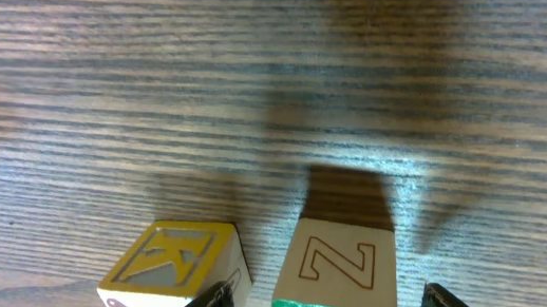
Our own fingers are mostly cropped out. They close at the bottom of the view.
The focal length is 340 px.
lateral/vertical alignment correction for the block at (x=334, y=298)
0.002 m right; 0.011 m up
